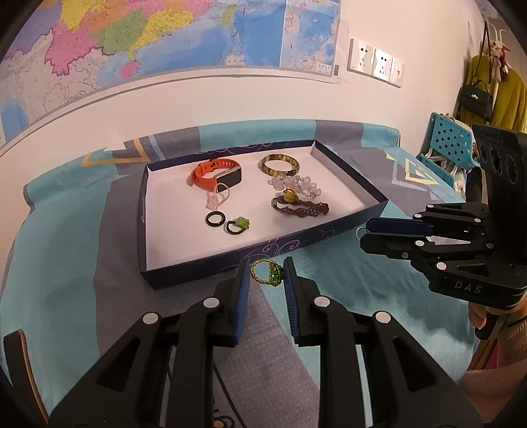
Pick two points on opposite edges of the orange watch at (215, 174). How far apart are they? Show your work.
Real span ≈ 7.3 cm
Endpoints: (189, 180), (241, 169)
Span in the image = √((241 - 189)² + (180 - 169)²) = 53 px
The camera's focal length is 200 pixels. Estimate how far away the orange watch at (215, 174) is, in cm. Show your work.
Distance = focal length × real span / span in the image = 200 × 7.3 / 53 = 27.5 cm
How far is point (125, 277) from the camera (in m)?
0.160
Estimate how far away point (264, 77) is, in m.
0.327
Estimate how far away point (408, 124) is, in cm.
56.8
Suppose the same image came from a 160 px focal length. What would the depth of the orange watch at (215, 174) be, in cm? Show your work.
Distance = focal length × real span / span in the image = 160 × 7.3 / 53 = 22.0 cm
